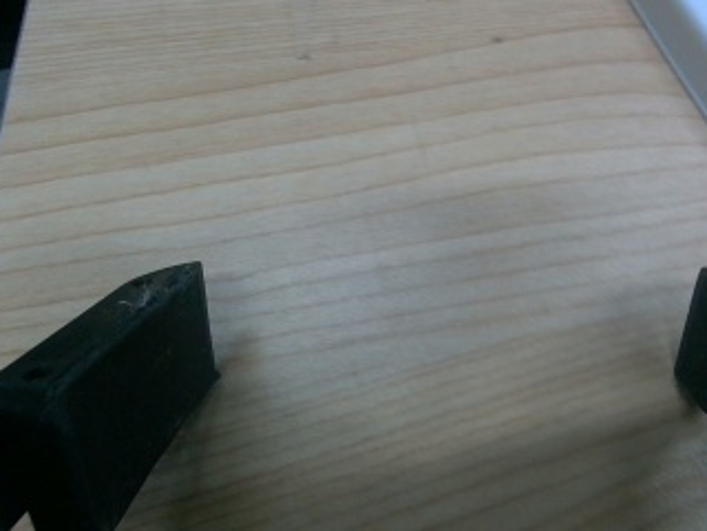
Comparing the surface at x=416, y=319 and the surface at x=62, y=206, the more distant object is the surface at x=62, y=206.
From the viewpoint of this photo, the surface at x=204, y=341 is 8 centimeters away.
Straight-line distance, the surface at x=451, y=76 to the surface at x=62, y=206: 10 centimeters.
The distance between the lens and the surface at x=248, y=222 is 11 centimeters.
The segment joining the surface at x=566, y=21 and the surface at x=416, y=319 has a length of 10 centimeters.
The camera is separated from the surface at x=383, y=133 by 12 centimeters.
The camera sees the surface at x=566, y=21 at a depth of 13 centimeters.
